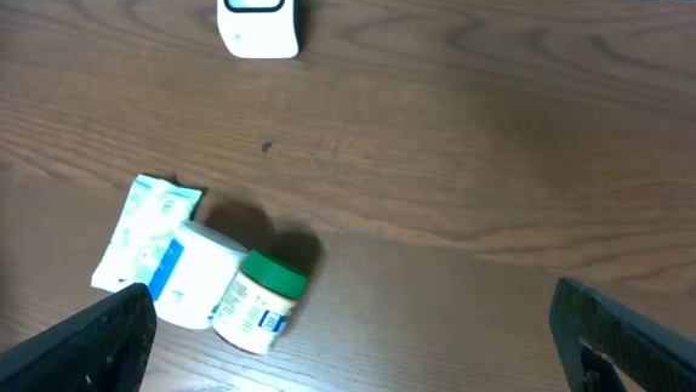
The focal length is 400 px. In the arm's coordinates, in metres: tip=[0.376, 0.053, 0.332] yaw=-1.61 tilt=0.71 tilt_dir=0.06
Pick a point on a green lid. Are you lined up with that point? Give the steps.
Green lid: pixel (264, 268)
Going straight down, the gripper lands at: (374, 293)
Offset right in the image ≈ -0.104 m
Offset up in the image ≈ 0.022 m
Image right, in the arm's axes = (cos(yaw), sin(yaw)) = (cos(-1.61), sin(-1.61)) = (-0.039, -0.999)
Image up, in the arm's axes = (-sin(yaw), cos(yaw)) = (0.999, -0.039)
Move = offset right × image right + offset up × image up = -0.104 × (-0.039, -0.999) + 0.022 × (0.999, -0.039) = (0.026, 0.103) m
Target = tip + move = (0.376, 0.053) + (0.026, 0.103) = (0.402, 0.156) m
Distance to move = √(0.026² + 0.103²) = 0.106 m
Lined up (within 0.02 m)? 0.106 ≥ 0.02, so no
